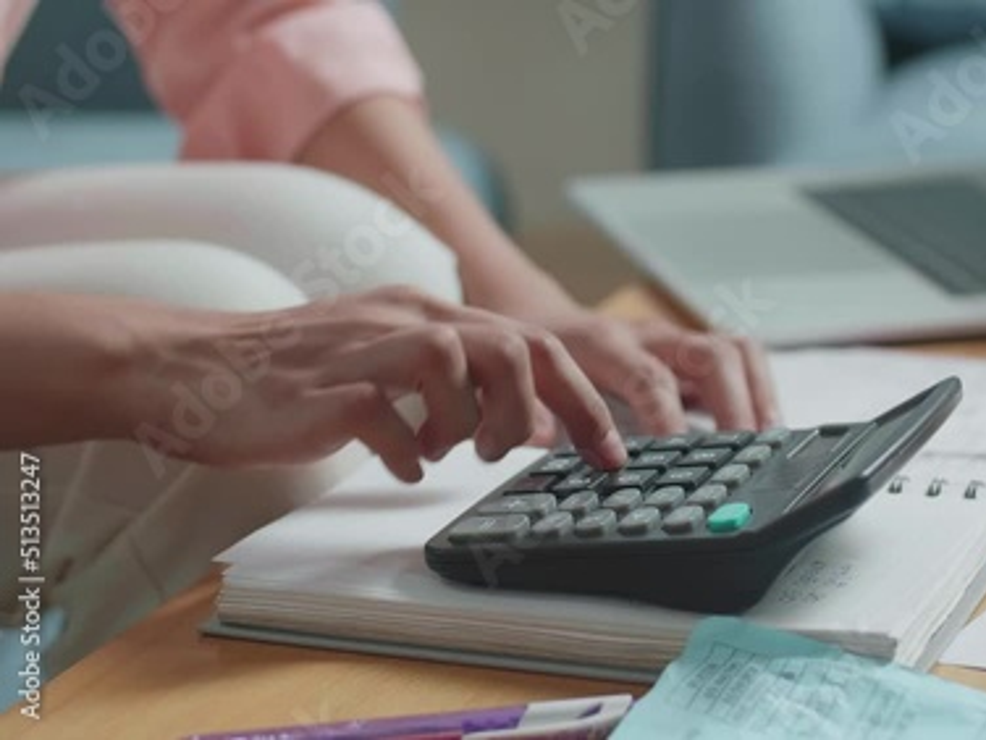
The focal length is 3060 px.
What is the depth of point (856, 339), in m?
1.307
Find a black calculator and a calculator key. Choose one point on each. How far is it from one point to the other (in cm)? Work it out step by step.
Black calculator: pixel (683, 510), depth: about 93.7 cm
Calculator key: pixel (489, 528), depth: about 95.7 cm
Difference across the image: about 6.1 cm
Depth difference = 95.7 - 93.7 = 2.0 cm
Total distance = sqrt(difference across the image^2 + depth difference^2) = sqrt(6.1^2 + 2.0^2) = 6.4 cm
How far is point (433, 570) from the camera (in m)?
0.963
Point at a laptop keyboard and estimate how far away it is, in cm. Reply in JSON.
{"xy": [974, 240], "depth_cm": 147.8}
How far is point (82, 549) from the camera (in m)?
1.060
